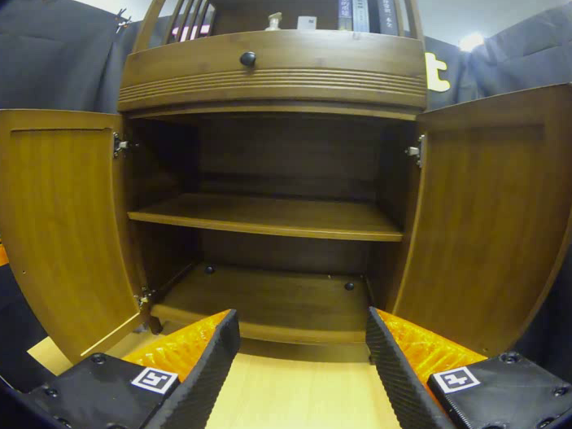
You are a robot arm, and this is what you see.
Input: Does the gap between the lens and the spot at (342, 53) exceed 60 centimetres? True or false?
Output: false
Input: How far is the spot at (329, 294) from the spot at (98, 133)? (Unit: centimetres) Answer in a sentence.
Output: The 3D distance between the spot at (329, 294) and the spot at (98, 133) comes to 69.0 centimetres.
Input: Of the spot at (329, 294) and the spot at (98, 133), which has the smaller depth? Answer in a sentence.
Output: Between the spot at (329, 294) and the spot at (98, 133), the one closer to the camera is the spot at (98, 133).
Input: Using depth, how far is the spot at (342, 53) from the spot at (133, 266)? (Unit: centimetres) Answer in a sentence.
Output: The segment joining the spot at (342, 53) and the spot at (133, 266) has a length of 61.2 centimetres.
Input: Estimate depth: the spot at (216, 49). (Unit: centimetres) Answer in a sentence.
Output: The picture puts the spot at (216, 49) at a depth of 34.5 centimetres.
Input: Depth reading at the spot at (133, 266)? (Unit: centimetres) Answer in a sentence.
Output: In this image, the depth of the spot at (133, 266) is roughly 49.5 centimetres.
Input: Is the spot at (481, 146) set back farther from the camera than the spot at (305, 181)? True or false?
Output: false
